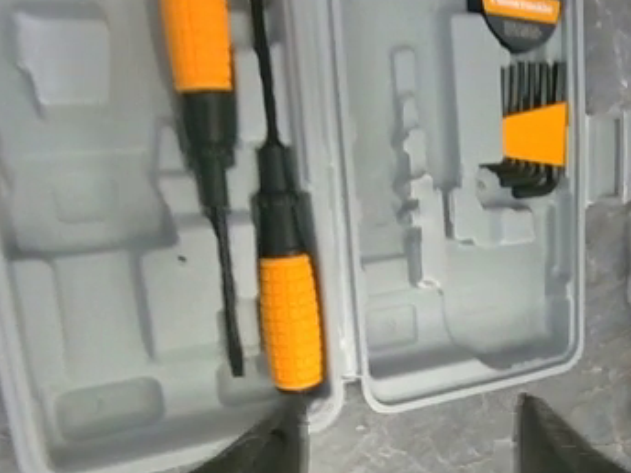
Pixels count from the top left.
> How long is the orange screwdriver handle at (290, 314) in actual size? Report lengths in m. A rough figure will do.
0.05
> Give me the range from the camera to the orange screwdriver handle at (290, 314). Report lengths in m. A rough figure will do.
0.28
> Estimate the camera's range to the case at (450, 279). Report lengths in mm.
332
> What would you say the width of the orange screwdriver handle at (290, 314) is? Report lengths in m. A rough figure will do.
0.02
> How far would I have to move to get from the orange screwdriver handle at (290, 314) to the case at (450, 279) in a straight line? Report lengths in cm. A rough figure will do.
9
